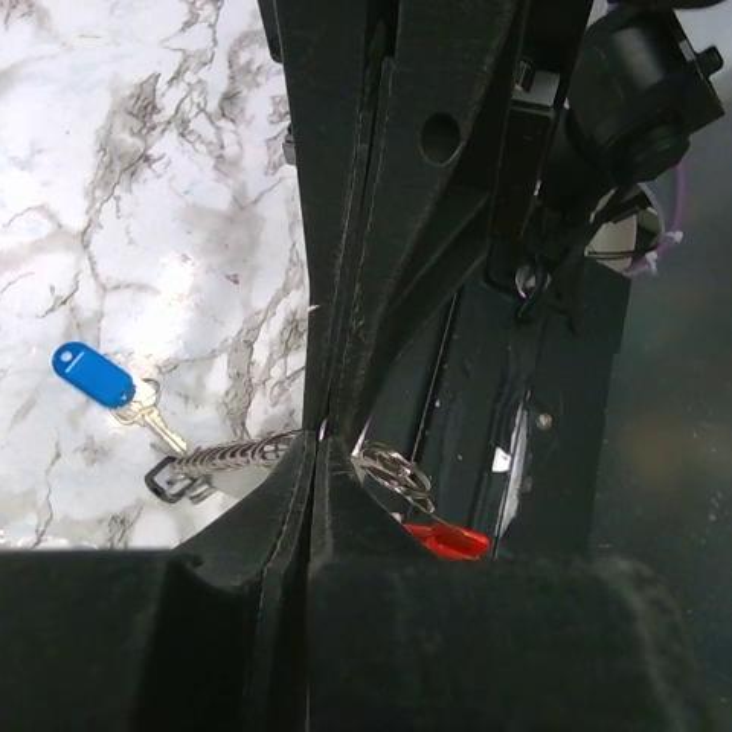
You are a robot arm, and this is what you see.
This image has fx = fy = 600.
Which direction, left or right, do you sweep the silver key at pixel (142, 410) to get it farther from the gripper, as the camera sees it?
(A) right
(B) left
B
If this photo were cut into a left photo and a right photo, which one, left or right, would the silver key at pixel (142, 410) mostly fit into?
(A) left
(B) right
A
